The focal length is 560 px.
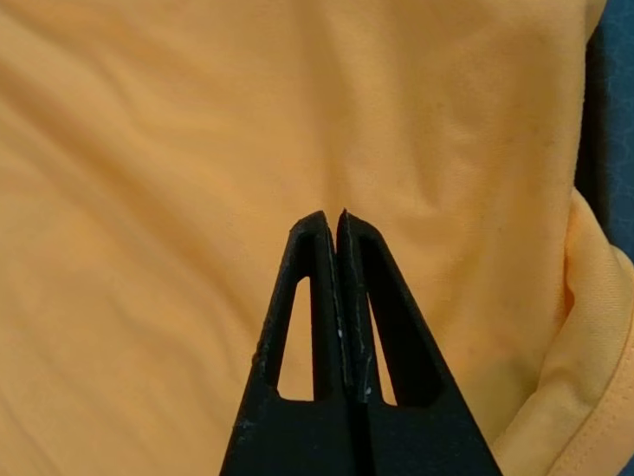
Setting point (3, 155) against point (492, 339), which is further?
point (3, 155)

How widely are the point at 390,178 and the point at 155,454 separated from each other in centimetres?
14.4

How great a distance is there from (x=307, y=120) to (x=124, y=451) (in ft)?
0.501

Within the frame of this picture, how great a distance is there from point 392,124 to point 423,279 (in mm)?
51

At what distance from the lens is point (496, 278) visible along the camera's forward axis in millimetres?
172

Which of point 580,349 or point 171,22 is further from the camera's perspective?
point 171,22

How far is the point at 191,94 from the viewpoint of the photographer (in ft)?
0.683

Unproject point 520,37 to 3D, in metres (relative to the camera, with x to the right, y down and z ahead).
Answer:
(0.056, -0.055, 0.160)

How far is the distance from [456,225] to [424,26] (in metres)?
0.062

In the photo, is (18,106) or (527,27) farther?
(18,106)

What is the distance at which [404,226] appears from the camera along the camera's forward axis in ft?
0.599

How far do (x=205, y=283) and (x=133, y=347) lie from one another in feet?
0.141

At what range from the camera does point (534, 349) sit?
6.59 inches

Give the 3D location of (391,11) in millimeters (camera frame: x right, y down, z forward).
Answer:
(23, -72, 182)

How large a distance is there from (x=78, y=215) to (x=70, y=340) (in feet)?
0.171

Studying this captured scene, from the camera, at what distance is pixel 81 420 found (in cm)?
22.8

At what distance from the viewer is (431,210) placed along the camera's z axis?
18.0 cm

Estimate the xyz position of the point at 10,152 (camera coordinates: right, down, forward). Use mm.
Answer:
(-130, -36, 229)

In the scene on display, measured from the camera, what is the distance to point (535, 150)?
163 millimetres

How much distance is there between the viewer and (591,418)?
0.150m

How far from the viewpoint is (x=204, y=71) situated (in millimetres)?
207
